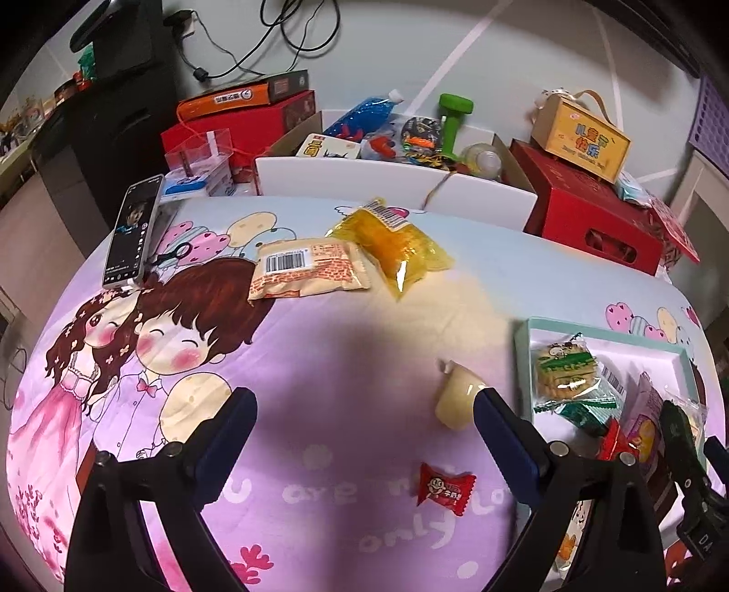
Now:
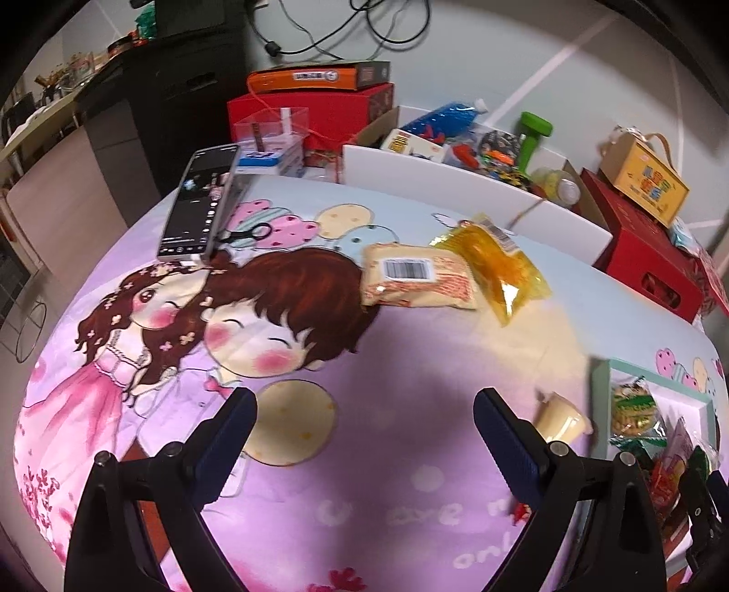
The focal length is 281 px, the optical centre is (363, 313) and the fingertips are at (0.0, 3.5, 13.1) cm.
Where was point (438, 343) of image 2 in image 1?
[327, 326]
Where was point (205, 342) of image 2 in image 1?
[136, 351]
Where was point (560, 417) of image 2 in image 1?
[462, 386]
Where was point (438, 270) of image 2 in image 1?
[316, 257]
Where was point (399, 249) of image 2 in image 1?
[283, 244]
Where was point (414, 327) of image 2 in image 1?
[304, 314]
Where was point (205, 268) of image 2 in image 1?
[139, 290]
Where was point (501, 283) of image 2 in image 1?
[389, 259]
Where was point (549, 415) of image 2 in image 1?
[451, 386]
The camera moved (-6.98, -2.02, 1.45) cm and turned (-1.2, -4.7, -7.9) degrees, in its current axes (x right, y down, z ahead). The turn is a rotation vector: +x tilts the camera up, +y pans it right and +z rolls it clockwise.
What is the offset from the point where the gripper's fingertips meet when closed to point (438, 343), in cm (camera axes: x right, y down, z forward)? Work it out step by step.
In image 1: (327, 326)
Lens distortion: small
Corrected for the turn = (327, 326) rotated by (1.2, 4.7, 7.9) degrees = (349, 317)
Parallax in x = 349 − 438 = -89 px
Pixels from centre = 349 − 363 = -14 px
Depth = (focal length × move right − pixels from centre × move ahead) / parallax = (281 × (-6.98) − (-14) × 1.45) / (-89) = (-1961.38 − (-20.3)) / (-89) = -1941.08 / (-89) = 21.8 cm
Right of the camera ≈ 6.0 cm
Down from the camera ≈ 2.4 cm
From the fingertips = (right, down, depth) − fingertips = (6.0, 2.4, 21.8) − (0.0, 3.5, 13.1) = (6.0, -1.1, 8.7) cm
Between the fingers? no
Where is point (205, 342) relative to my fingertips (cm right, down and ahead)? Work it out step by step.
In image 1: (136, 351)
Lens distortion: too large to triangulate
Depth by eye ≈ 20.0 cm
Right of the camera ≈ -12.7 cm
Down from the camera ≈ 2.4 cm
From the fingertips = (right, down, depth) − fingertips = (-12.7, 2.4, 20.0) − (0.0, 3.5, 13.1) = (-12.7, -1.1, 6.9) cm
Between the fingers? no
